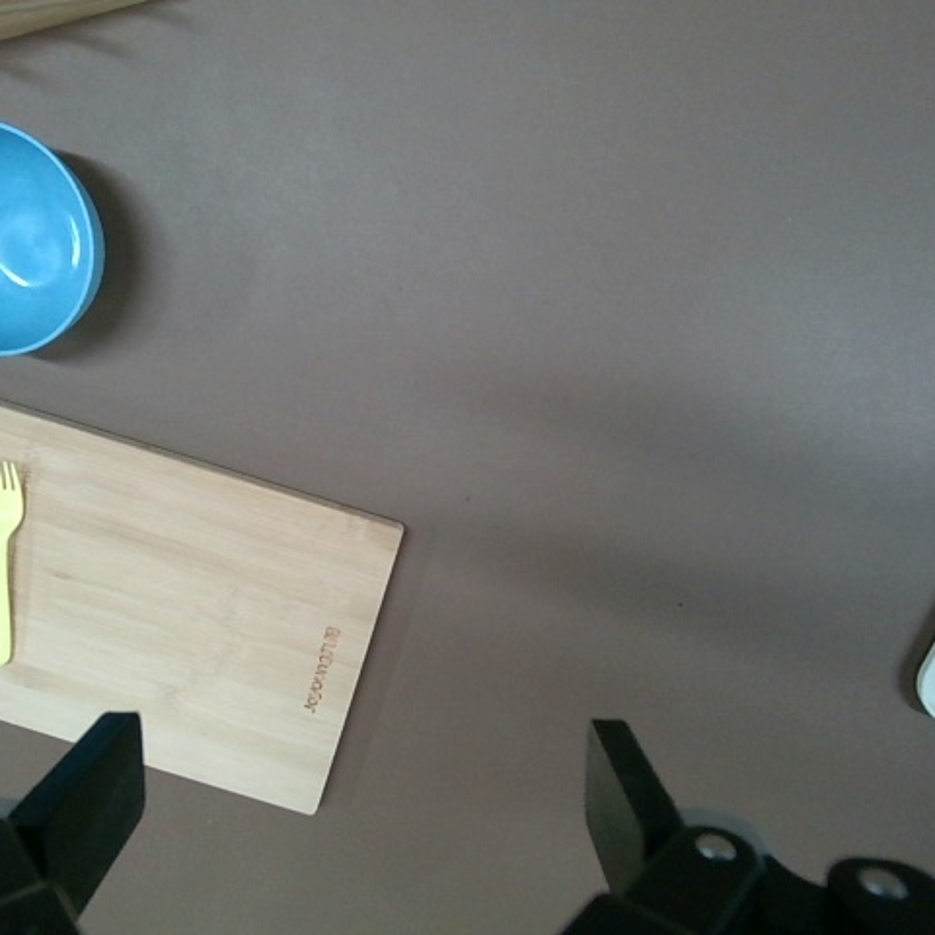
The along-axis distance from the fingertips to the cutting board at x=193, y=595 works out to 0.364 meters.
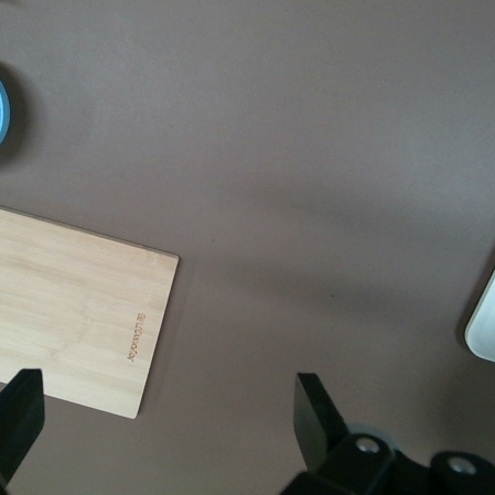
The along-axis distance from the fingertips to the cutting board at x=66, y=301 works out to 0.381 meters.
